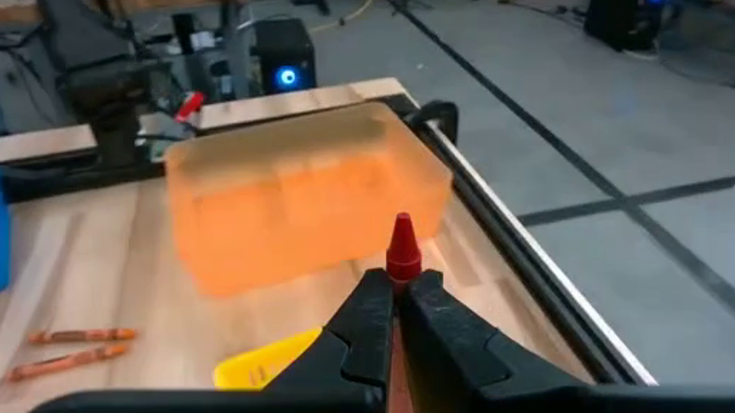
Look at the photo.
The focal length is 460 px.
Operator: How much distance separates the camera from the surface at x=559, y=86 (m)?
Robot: Approximately 2.77 meters.
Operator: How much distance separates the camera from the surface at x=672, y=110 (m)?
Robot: Approximately 2.48 meters.
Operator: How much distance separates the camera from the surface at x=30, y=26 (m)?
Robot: Approximately 1.36 meters.
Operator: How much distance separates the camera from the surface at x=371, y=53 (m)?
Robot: Approximately 3.30 meters.
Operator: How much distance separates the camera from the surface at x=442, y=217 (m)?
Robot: Approximately 0.49 meters.
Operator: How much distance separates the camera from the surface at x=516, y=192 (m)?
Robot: Approximately 1.94 meters.
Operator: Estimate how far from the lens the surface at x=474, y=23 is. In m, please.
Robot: The camera is 3.80 meters from the surface at x=474, y=23.
